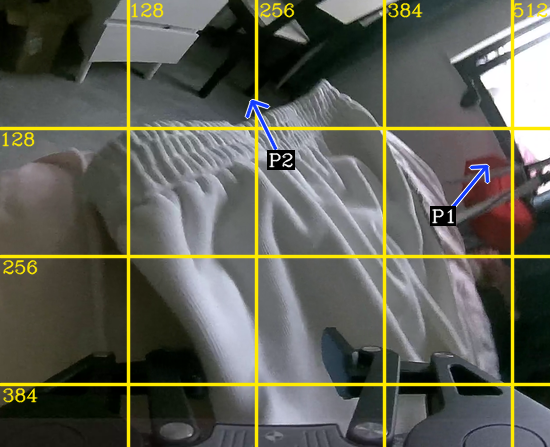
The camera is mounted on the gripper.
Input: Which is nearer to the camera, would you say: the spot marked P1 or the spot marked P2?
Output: the spot marked P1
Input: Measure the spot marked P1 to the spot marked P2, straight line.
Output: about 1.086 m
